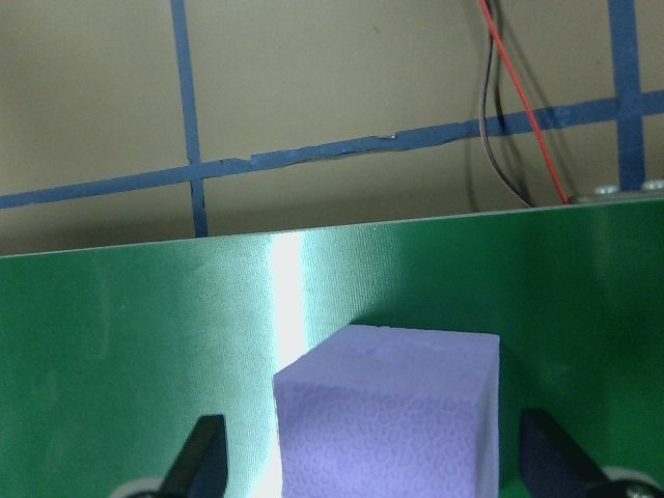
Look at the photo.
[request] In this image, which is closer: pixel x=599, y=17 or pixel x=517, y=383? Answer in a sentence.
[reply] Pixel x=517, y=383 is closest.
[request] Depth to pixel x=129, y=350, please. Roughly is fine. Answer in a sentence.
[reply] It's 25 centimeters away.
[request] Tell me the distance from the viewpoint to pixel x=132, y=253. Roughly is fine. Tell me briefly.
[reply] Maybe 24 centimeters.
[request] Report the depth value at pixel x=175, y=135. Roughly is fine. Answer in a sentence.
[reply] It's roughly 31 centimeters from the lens.
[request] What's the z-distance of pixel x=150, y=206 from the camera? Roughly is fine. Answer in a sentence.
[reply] It's about 32 centimeters away.
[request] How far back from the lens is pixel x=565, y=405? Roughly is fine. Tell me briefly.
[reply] 17 centimeters, roughly.
